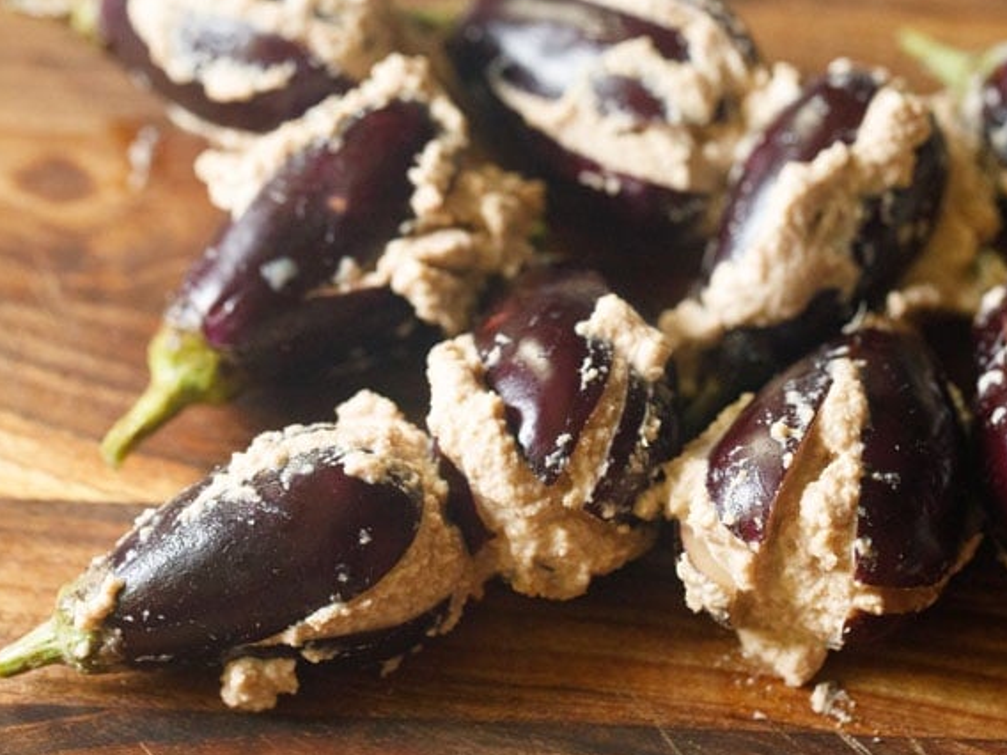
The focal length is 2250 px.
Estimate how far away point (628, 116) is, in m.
0.475
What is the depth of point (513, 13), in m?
0.494
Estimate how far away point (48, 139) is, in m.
0.528
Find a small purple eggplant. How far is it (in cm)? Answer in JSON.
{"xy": [272, 562], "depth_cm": 41.1}
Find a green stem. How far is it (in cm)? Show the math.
Pixel: (172, 387)
Opposite edges: (103, 456), (211, 346)
Span in the image = √((211 − 103)² + (456 − 346)²) = 154 px
Actual span ≈ 3.1 cm
Distance = focal length × actual span / span in the image = 2250 × 3.1 / 154 = 45.3 cm
